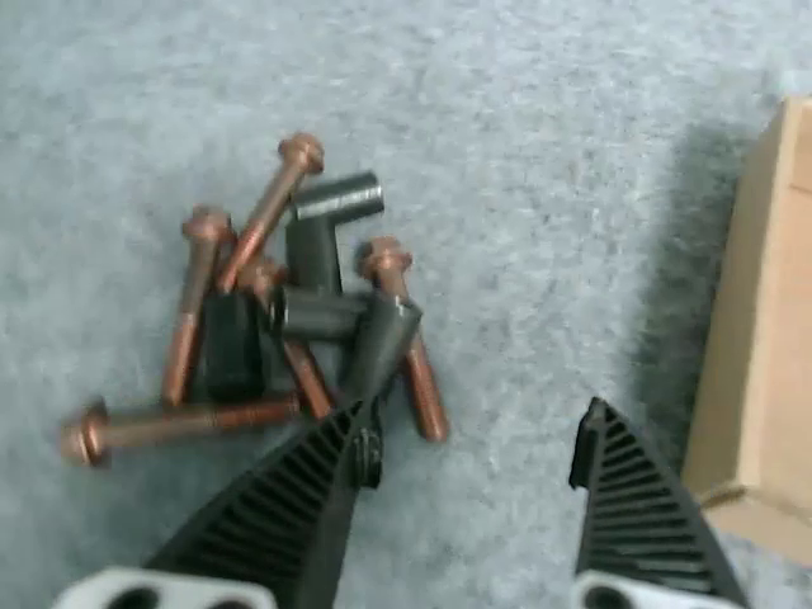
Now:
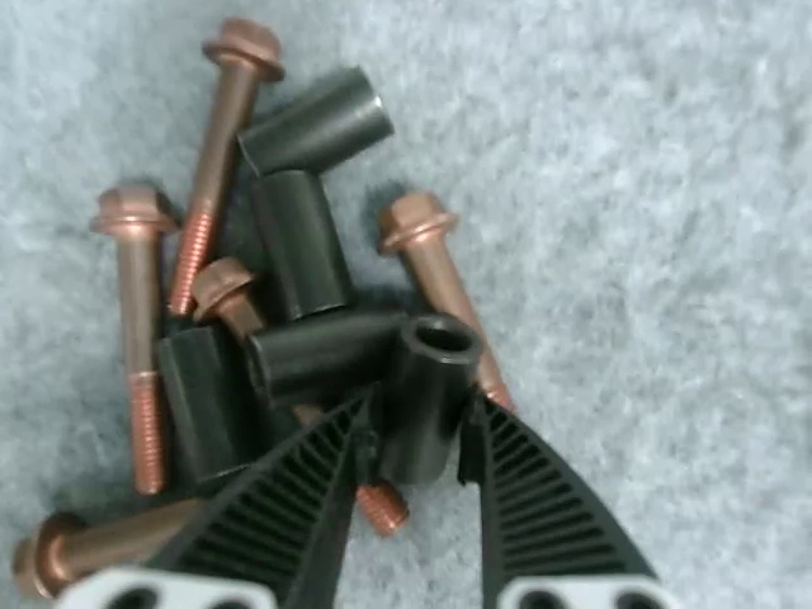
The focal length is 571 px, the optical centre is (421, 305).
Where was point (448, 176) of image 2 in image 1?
[410, 242]
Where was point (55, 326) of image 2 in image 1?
[130, 289]
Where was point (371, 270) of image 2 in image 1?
[354, 284]
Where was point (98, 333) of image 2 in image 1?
[160, 297]
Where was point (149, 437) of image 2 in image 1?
[181, 357]
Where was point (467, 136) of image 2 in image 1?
[426, 222]
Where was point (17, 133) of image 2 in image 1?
[137, 174]
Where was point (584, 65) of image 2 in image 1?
[500, 196]
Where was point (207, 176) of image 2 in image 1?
[264, 213]
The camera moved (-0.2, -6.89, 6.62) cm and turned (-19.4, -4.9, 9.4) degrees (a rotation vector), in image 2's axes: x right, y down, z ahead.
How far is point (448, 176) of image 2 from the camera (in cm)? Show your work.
In image 1: (410, 242)
Lens distortion: small
Corrected for the turn = (410, 242) rotated by (19.4, 4.9, -9.4) degrees = (432, 30)
Shift in y = 30 - 176 = -146 px
Pixels from centre = 30 - 305 = -275 px
Depth = (focal length * move down - pixels from centre * move ahead) / shift = (571 * (-6.89) - (-275) * 6.62) / (-146) = (-3934.19 - (-1820.5)) / (-146) = -2113.69 / (-146) = 14.5 cm
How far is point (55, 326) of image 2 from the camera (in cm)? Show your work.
In image 1: (130, 289)
Lens distortion: small
Corrected for the turn = (130, 289) rotated by (19.4, 4.9, -9.4) degrees = (161, 138)
Shift in y = 138 - 326 = -188 px
Pixels from centre = 138 - 305 = -167 px
Depth = (focal length * move down - pixels from centre * move ahead) / shift = (571 * (-6.89) - (-167) * 6.62) / (-188) = (-3934.19 - (-1105.54)) / (-188) = -2828.65 / (-188) = 15.0 cm
